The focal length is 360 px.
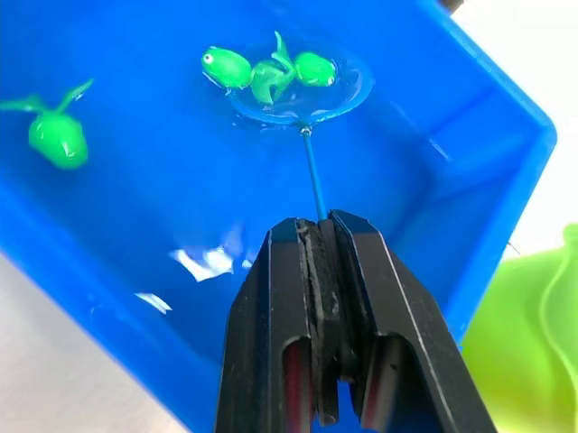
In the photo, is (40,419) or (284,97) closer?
(40,419)

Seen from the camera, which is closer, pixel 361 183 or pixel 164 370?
pixel 164 370

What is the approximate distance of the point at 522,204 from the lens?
147mm

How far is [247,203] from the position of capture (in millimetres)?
171

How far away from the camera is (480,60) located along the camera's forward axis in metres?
0.173

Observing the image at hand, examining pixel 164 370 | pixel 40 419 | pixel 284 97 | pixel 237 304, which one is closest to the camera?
pixel 237 304

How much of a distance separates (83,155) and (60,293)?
3.08 inches

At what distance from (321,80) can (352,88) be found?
0.66 inches

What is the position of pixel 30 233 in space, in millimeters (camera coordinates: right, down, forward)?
(-69, 5, 92)

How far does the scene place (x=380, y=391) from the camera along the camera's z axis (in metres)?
0.059

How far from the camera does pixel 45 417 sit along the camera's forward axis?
0.421ft

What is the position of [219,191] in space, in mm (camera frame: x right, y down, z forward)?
(-34, -11, 170)

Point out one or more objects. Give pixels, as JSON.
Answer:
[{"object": "net", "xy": [299, 90]}]

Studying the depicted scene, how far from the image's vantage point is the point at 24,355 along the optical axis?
0.429 ft

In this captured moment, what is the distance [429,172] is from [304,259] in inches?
6.56

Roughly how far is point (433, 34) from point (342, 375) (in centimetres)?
17.6

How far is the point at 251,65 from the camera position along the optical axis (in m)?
0.183

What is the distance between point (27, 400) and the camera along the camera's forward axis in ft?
0.420
